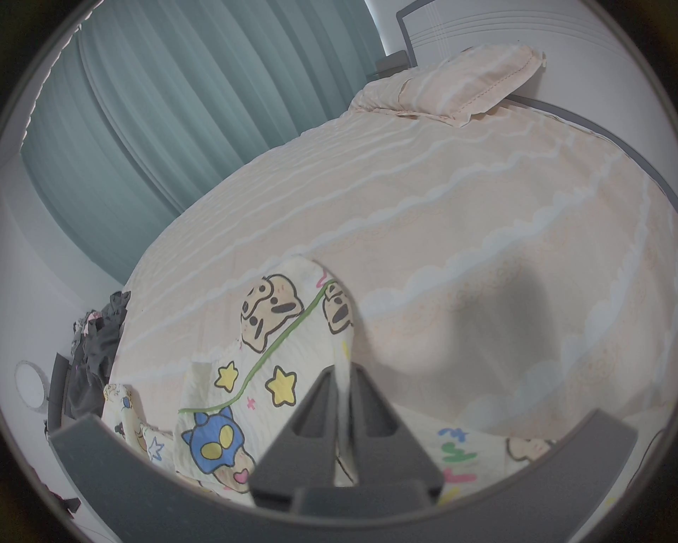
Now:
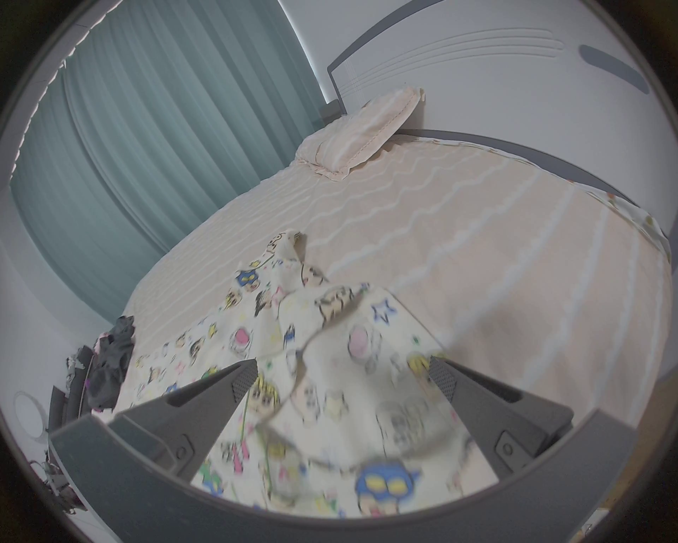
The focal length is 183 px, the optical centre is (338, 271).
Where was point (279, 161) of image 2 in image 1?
[323, 113]
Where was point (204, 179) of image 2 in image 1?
[230, 130]
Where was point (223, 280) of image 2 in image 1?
[244, 275]
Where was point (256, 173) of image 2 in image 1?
[294, 126]
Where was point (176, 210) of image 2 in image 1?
[195, 166]
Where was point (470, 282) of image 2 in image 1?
out of view
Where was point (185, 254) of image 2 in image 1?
[197, 216]
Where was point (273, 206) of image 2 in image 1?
[335, 152]
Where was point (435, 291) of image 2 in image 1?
out of view
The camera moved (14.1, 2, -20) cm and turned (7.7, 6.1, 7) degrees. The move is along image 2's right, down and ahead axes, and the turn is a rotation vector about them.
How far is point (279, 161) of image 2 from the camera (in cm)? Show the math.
Same point in image 1: (323, 113)
Lens distortion: too large to triangulate
Depth by eye ≈ 121.8 cm
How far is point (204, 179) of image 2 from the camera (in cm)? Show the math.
Same point in image 1: (230, 130)
Lens distortion: too large to triangulate
Depth by eye ≈ 106.4 cm
